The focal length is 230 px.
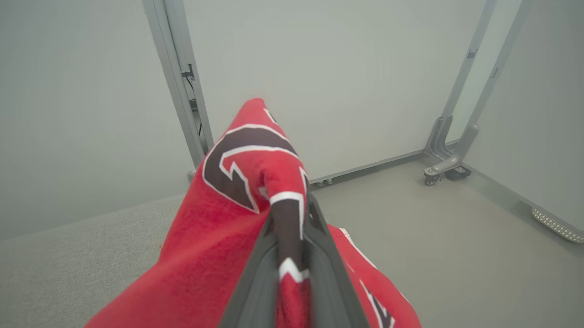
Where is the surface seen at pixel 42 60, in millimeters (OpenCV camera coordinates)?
(-439, -216, 370)

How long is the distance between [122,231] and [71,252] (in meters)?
0.06

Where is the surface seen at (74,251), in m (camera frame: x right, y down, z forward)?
(-0.271, 0.086, 0.272)

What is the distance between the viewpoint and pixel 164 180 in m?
0.58

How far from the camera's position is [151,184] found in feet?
1.90

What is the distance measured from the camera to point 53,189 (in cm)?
49.6

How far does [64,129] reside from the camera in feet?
1.46

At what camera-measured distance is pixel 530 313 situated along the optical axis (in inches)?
18.14

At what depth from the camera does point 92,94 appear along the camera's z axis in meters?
0.43

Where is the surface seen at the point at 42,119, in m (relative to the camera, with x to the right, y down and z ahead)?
(-0.492, -0.126, 0.421)

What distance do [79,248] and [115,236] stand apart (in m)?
0.04

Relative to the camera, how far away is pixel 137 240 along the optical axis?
0.935 feet

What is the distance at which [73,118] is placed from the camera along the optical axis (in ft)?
1.45

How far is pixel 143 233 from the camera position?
29.6 cm
